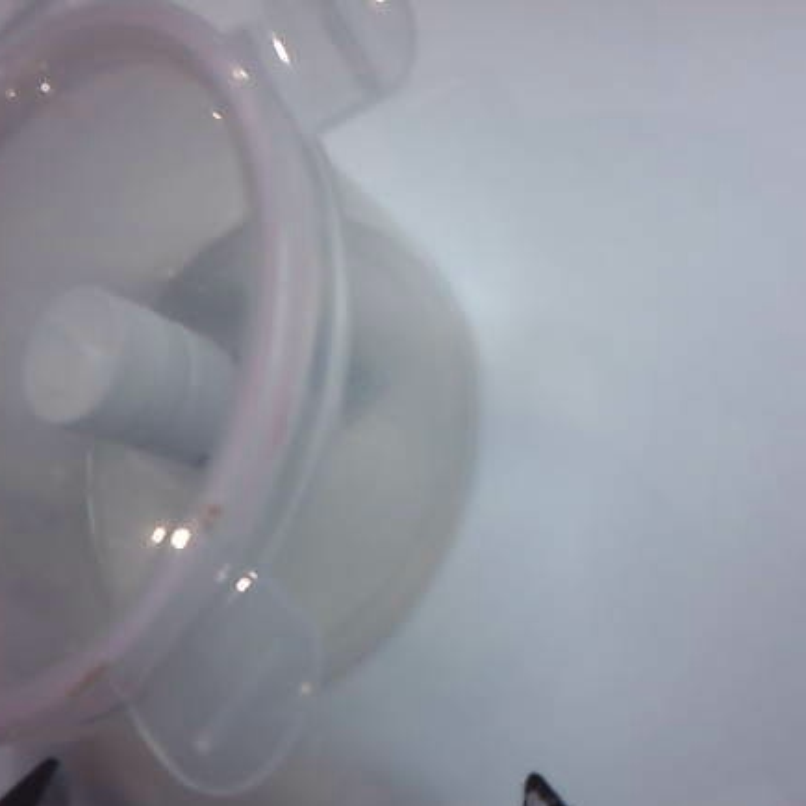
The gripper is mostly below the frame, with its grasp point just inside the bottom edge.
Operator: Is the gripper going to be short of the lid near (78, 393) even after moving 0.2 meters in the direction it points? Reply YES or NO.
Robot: NO
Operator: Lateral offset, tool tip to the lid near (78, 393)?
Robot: The left-right offset of the lid near (78, 393) with respect to the end effector is 5.7 centimeters to the left.
